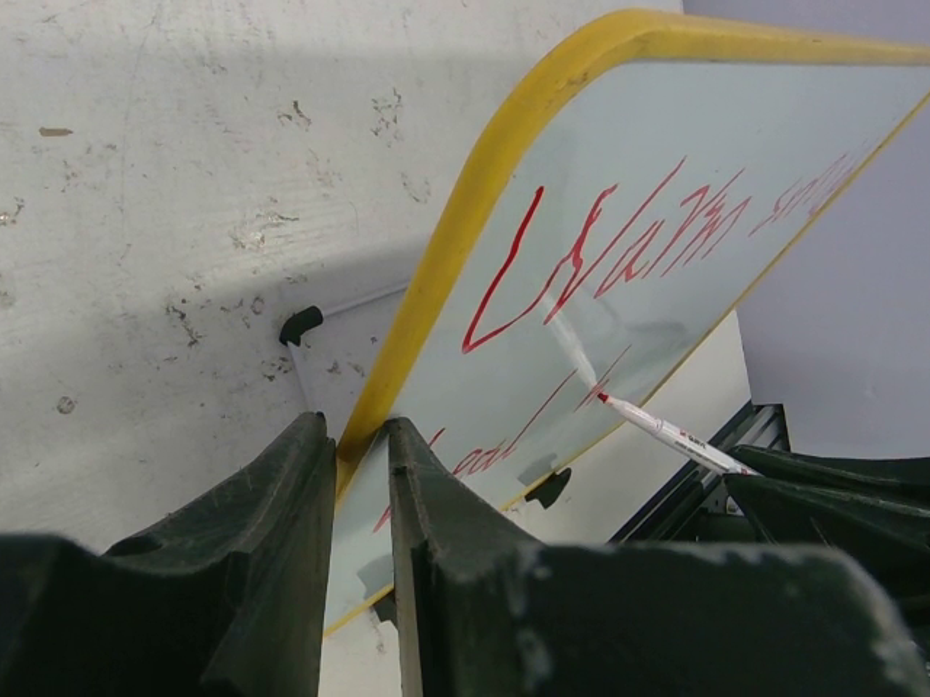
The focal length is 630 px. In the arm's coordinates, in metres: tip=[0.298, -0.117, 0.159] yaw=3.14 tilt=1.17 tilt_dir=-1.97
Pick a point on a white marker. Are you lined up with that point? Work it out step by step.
White marker: at (657, 427)
Spot straight below the gripper: (357, 427)
Gap right in the picture: about 0.214 m
Gap up in the picture: about 0.003 m
Picture right, in the arm's axes = (cos(yaw), sin(yaw)) = (cos(3.14), sin(3.14)) = (-1.000, 0.002)
Picture up, in the arm's axes = (-sin(yaw), cos(yaw)) = (-0.002, -1.000)
Move = gap right * picture right + gap up * picture up = 0.214 * (-1.000, 0.002) + 0.003 * (-0.002, -1.000) = (-0.214, -0.003) m
New position = tip + move = (0.298, -0.117) + (-0.214, -0.003) = (0.084, -0.120) m
Distance to move = sqrt((-0.214)^2 + (-0.003)^2) = 0.214 m
Lined up (within 0.02 m)? 0.214 >= 0.02, so no
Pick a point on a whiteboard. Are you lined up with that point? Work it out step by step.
Whiteboard: at (683, 134)
Spot straight below the gripper: (357, 427)
Gap right in the picture: about 0.038 m
Gap up in the picture: about 0.063 m
Picture right, in the arm's axes = (cos(yaw), sin(yaw)) = (cos(3.14), sin(3.14)) = (-1.000, 0.002)
Picture up, in the arm's axes = (-sin(yaw), cos(yaw)) = (-0.002, -1.000)
Move = gap right * picture right + gap up * picture up = 0.038 * (-1.000, 0.002) + 0.063 * (-0.002, -1.000) = (-0.038, -0.063) m
New position = tip + move = (0.298, -0.117) + (-0.038, -0.063) = (0.260, -0.180) m
Distance to move = sqrt((-0.038)^2 + (-0.063)^2) = 0.074 m
Lined up (within 0.02 m)? 0.074 >= 0.02, so no
